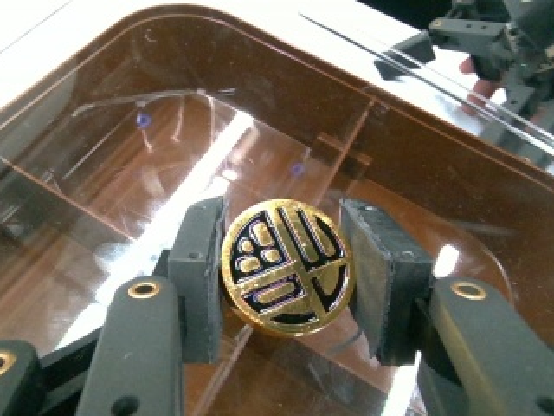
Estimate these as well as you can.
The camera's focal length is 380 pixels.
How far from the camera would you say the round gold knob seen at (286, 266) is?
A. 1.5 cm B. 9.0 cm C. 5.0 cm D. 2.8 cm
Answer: B
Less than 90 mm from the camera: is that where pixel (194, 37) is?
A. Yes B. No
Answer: B
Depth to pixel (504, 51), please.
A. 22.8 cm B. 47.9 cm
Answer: A
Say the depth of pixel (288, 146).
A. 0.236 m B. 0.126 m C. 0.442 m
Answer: A
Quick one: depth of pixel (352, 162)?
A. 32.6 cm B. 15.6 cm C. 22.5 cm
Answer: C
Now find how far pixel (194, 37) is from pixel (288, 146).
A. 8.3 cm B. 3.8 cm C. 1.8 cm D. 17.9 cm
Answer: A
